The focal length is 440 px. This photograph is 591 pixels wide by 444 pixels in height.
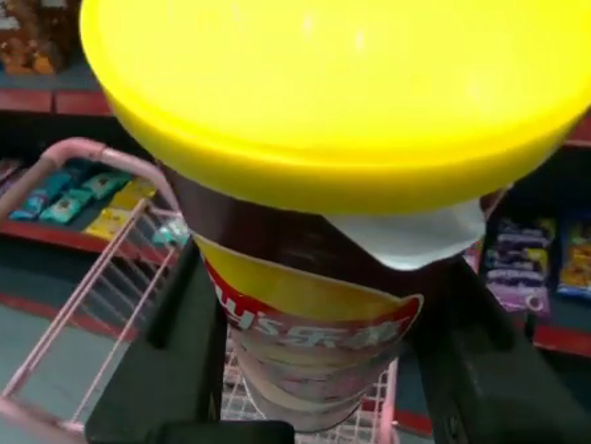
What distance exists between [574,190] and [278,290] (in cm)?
100.5

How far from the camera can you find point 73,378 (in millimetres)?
1420

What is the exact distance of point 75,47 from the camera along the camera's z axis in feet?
3.02

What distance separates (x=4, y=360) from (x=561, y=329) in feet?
6.00

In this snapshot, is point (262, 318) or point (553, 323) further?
point (553, 323)

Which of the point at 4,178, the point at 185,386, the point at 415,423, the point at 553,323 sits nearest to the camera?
the point at 185,386

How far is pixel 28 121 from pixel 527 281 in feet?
4.58

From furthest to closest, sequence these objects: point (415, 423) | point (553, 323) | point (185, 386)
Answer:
point (415, 423) > point (553, 323) > point (185, 386)

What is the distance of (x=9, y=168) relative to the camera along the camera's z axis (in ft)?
4.40

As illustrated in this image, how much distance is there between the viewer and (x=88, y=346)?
1509 millimetres

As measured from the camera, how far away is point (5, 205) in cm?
59.4

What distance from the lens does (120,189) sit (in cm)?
120.0

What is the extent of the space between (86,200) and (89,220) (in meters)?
0.08

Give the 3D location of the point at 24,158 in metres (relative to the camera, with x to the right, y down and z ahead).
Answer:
(-0.898, -0.208, 1.394)

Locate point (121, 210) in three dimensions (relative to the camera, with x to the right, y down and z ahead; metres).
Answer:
(-0.463, -0.028, 1.128)

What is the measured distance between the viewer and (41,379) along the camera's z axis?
4.654 feet

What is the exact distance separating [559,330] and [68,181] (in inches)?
49.81

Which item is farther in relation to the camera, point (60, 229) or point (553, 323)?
point (60, 229)

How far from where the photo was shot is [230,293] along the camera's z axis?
0.07m

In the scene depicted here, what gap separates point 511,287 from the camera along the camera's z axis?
0.80 meters

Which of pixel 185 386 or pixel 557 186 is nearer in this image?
pixel 185 386

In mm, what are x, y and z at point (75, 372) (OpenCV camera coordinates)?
(-762, 521, 1436)
